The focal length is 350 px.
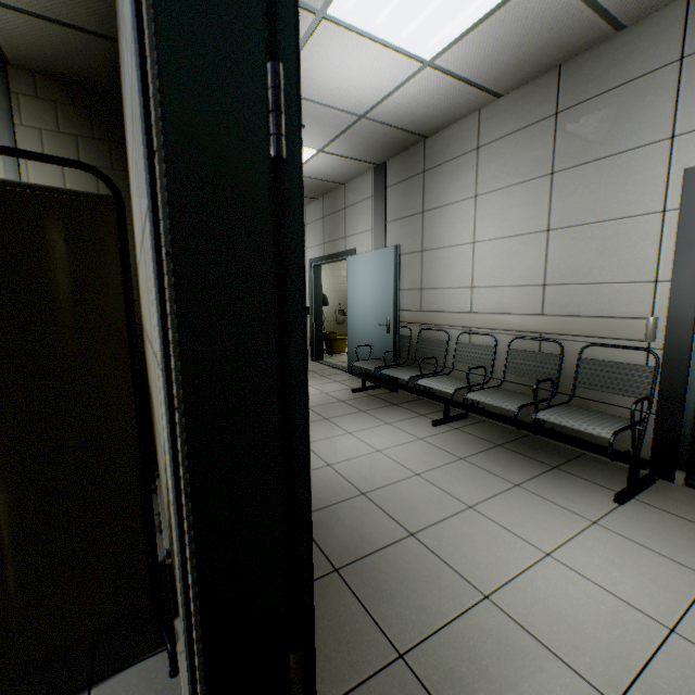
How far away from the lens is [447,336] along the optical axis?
4184mm

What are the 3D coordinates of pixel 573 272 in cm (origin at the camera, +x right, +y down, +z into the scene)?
(195, -65, 300)

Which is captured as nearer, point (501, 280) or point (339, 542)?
point (339, 542)

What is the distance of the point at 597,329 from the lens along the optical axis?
2836 mm

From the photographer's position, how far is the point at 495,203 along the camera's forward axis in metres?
3.58

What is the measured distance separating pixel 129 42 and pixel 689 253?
10.8ft

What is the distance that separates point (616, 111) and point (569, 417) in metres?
2.36

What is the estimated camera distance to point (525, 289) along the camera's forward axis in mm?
3383

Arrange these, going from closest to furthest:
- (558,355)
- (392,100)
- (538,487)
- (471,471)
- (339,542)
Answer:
(339,542) < (538,487) < (471,471) < (558,355) < (392,100)

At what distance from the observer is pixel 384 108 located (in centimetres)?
358

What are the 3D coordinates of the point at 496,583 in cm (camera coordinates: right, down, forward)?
(71, 112, 165)

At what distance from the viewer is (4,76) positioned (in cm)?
286

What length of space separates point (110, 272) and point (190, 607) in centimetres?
103

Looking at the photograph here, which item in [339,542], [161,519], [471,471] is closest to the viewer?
[339,542]

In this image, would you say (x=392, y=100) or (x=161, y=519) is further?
(x=392, y=100)

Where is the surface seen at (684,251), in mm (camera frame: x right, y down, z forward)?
(2301, -656, 2371)

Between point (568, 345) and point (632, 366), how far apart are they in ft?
1.69

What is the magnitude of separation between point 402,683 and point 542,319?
294 cm

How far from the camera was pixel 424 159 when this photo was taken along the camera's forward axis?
4371mm

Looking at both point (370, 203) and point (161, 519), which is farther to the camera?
point (370, 203)

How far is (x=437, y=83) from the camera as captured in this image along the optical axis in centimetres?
317

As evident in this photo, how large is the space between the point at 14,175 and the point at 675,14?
16.8 feet

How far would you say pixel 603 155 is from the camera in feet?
9.01
